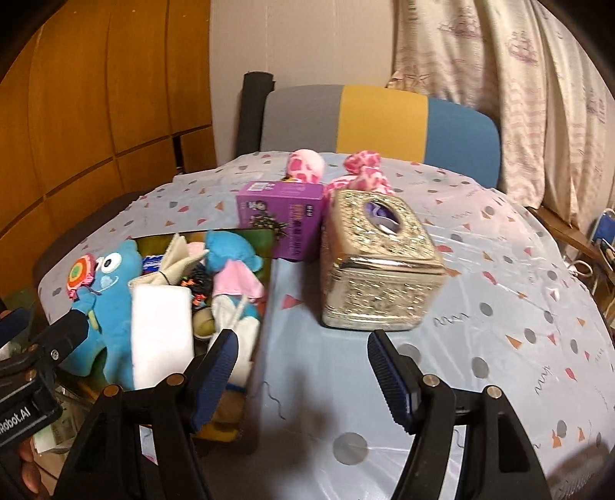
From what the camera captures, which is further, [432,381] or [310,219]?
[310,219]

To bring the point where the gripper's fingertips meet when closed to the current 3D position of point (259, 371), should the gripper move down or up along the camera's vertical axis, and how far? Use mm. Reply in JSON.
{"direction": "down", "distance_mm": 65}

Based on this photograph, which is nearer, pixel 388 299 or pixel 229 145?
pixel 388 299

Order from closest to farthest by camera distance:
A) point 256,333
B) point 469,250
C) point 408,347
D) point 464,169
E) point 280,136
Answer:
point 256,333
point 408,347
point 469,250
point 464,169
point 280,136

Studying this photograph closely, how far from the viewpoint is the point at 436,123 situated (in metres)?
0.73

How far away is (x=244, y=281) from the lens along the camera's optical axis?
26.2cm

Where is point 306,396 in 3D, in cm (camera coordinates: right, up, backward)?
(0.4, -11.8, -19.6)

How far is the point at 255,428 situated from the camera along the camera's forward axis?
6.67 inches

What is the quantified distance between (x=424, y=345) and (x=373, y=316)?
3.16 inches

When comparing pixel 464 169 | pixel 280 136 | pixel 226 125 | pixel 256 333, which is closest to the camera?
pixel 256 333

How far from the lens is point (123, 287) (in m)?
0.21

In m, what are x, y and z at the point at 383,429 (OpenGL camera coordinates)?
(0.073, -0.144, -0.168)

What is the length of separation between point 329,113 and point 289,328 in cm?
96.6

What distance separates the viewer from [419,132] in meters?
0.77

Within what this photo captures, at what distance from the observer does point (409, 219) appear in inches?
9.98

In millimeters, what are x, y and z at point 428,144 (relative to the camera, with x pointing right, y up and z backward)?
(522, 513, -774)

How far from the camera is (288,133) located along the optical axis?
96.1 cm

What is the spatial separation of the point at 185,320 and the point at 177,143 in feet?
4.23

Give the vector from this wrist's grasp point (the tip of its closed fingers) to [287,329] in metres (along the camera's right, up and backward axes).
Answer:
(-0.018, -0.031, -0.129)

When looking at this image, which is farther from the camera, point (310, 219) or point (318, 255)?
point (318, 255)

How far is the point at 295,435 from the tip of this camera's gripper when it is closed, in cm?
11.3

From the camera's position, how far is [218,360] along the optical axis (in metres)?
0.09

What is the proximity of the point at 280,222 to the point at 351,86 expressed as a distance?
927mm

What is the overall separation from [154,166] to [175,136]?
0.22 metres

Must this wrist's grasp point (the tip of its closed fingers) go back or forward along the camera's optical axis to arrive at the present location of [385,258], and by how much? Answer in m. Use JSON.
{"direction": "forward", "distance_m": 0.070}

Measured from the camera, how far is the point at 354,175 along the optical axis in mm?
401

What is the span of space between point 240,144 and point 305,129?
40.7cm
